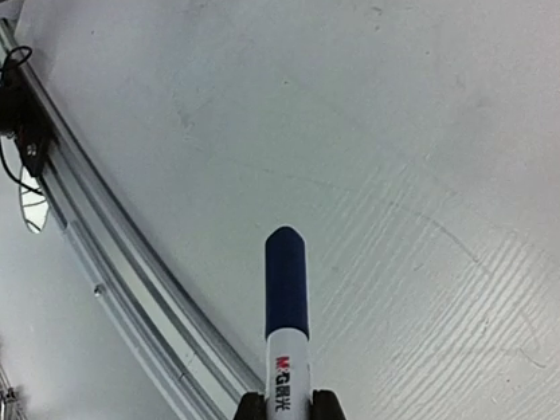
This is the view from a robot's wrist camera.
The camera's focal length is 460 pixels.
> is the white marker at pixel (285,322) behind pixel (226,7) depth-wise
Nope
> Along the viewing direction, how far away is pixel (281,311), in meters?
Roughly 0.115 m
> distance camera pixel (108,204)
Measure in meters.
Roughly 0.405 m
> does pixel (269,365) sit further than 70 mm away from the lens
Yep
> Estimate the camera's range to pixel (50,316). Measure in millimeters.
Roughly 523 mm
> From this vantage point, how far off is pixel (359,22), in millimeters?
Roughly 247 mm
